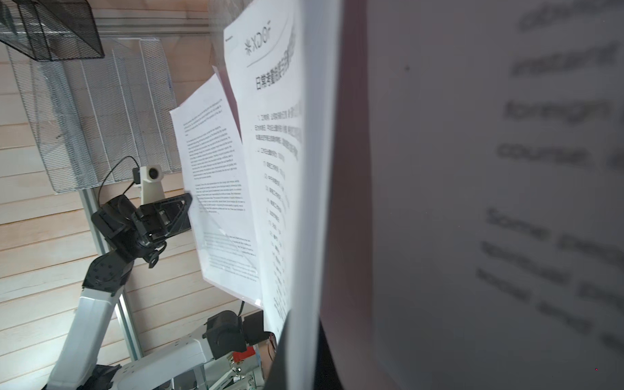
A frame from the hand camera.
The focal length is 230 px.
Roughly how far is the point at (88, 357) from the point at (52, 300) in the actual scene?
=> 430 millimeters
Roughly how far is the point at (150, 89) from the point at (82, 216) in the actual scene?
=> 419 millimeters
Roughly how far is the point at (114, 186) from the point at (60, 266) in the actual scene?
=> 272 millimeters
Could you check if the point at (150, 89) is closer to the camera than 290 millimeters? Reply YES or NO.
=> NO
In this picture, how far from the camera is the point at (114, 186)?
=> 651 millimeters
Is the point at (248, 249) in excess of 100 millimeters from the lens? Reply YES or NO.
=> YES
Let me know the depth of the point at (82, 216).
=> 636 millimeters
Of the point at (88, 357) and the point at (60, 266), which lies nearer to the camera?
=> the point at (88, 357)
